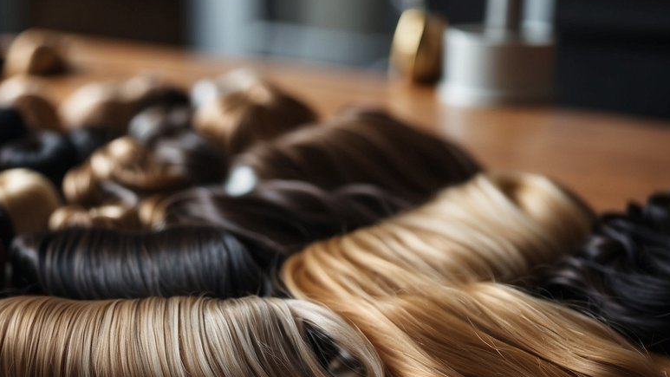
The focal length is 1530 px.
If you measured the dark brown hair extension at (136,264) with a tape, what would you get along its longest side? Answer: 14.0 cm
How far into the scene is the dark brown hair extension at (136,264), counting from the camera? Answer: 82.8 cm
